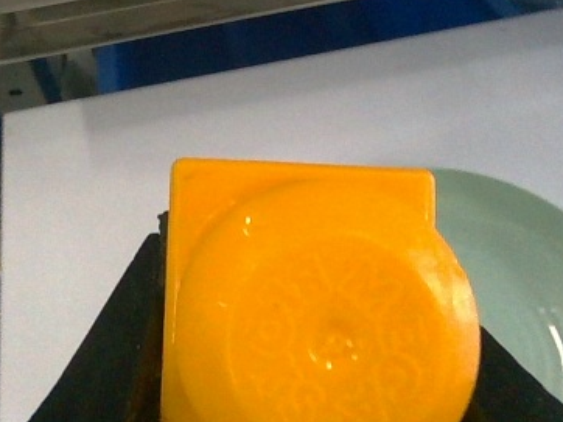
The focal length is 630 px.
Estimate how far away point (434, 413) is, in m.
0.059
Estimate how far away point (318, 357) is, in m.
0.063
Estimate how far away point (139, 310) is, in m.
0.076
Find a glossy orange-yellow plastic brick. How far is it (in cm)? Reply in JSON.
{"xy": [321, 334], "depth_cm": 6.3}
